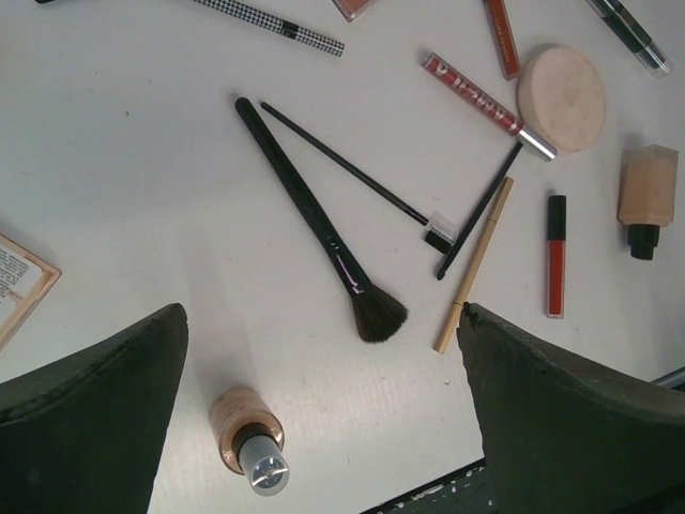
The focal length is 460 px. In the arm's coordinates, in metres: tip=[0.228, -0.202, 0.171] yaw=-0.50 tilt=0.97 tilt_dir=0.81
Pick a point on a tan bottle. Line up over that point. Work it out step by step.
Tan bottle: at (650, 161)
Where the gripper would land: (236, 295)
Error right in the image: about 0.353 m
Error up in the image: about 0.111 m
Image right, in the arm's axes = (cos(yaw), sin(yaw)) = (cos(-0.50), sin(-0.50)) = (0.878, -0.479)
Image up, in the arm's axes = (-sin(yaw), cos(yaw)) = (0.479, 0.878)
Move = error right * image right + error up * image up = 0.353 * (0.878, -0.479) + 0.111 * (0.479, 0.878) = (0.363, -0.072) m
New position = tip + move = (0.228, -0.202) + (0.363, -0.072) = (0.591, -0.274) m
Distance to move = sqrt(0.363^2 + (-0.072)^2) = 0.370 m
Lined up before moving (within 0.02 m)? 0.370 >= 0.02, so no
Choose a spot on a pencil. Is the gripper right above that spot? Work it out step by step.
Pencil: at (486, 235)
Where the gripper would land: (236, 295)
Error right in the image: about 0.197 m
Error up in the image: about 0.045 m
Image right, in the arm's axes = (cos(yaw), sin(yaw)) = (cos(-0.50), sin(-0.50)) = (0.878, -0.479)
Image up, in the arm's axes = (-sin(yaw), cos(yaw)) = (0.479, 0.878)
Move = error right * image right + error up * image up = 0.197 * (0.878, -0.479) + 0.045 * (0.479, 0.878) = (0.195, -0.055) m
New position = tip + move = (0.228, -0.202) + (0.195, -0.055) = (0.423, -0.257) m
Distance to move = sqrt(0.195^2 + (-0.055)^2) = 0.203 m
Lined up (within 0.02 m)? 0.203 >= 0.02, so no
